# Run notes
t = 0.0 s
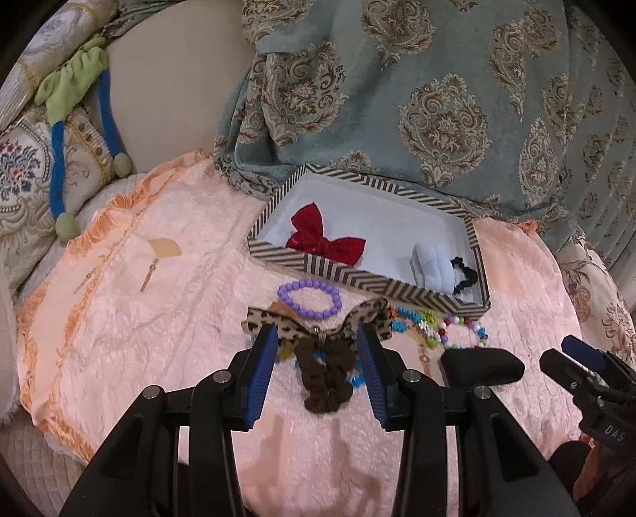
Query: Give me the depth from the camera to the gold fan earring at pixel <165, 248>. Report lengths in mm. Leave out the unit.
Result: 314
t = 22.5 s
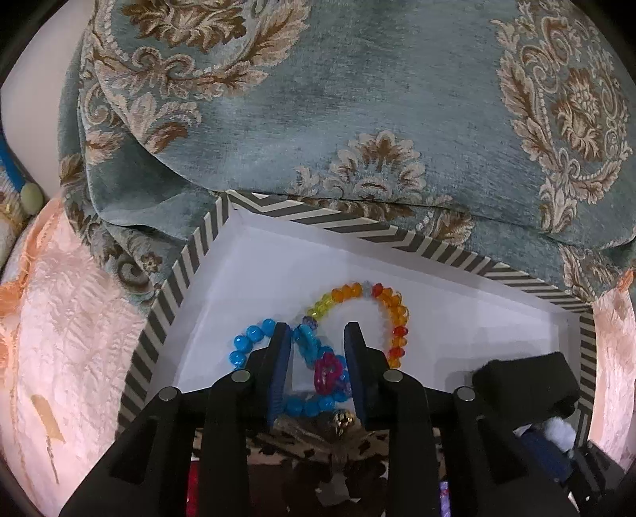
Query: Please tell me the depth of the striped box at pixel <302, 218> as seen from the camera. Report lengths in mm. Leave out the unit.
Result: 139
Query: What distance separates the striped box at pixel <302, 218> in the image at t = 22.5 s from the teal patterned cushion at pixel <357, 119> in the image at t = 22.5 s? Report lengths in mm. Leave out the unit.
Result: 67
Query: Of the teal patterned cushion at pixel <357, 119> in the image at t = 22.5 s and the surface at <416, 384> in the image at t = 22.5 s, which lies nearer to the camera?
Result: surface at <416, 384> in the image at t = 22.5 s
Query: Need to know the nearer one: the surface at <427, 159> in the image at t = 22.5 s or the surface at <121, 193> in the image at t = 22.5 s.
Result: surface at <427, 159> in the image at t = 22.5 s
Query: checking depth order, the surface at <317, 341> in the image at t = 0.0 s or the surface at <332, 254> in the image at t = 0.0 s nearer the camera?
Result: surface at <317, 341> in the image at t = 0.0 s
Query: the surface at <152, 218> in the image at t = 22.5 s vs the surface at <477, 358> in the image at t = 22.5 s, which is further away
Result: surface at <152, 218> in the image at t = 22.5 s
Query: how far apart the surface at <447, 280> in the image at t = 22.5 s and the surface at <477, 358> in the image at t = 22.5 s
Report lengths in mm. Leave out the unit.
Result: 54
